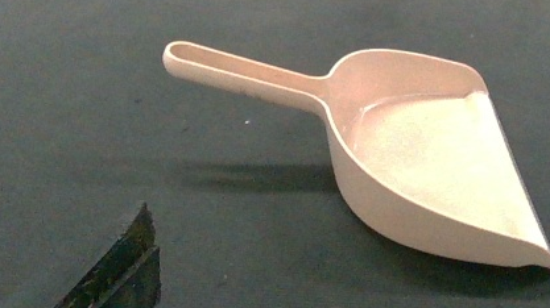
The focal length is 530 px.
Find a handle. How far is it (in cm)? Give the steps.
Position in the image: (193, 63)
Endpoints: (164, 55), (321, 96)
Size in the image = sqrt((321 - 164)^2 + (96 - 55)^2) = 162 px
Real size: about 12.2 cm
Depth = focal length * real size / size in the image = 530 * 12.2 / 162 = 39.9 cm
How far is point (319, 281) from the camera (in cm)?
33.9
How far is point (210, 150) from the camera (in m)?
0.449
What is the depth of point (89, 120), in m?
0.480
